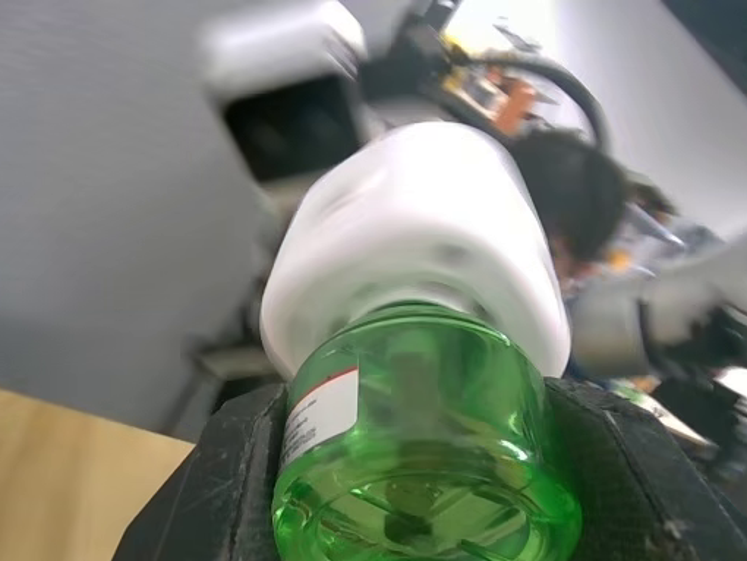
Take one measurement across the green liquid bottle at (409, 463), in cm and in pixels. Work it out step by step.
Physical size ≈ 4.0 cm
Opposite edges: (272, 504), (551, 422)
Size in the image = √((551 − 272)² + (504 − 422)²) = 291 px
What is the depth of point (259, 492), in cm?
7.3
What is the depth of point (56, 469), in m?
0.43
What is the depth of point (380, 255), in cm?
9.9
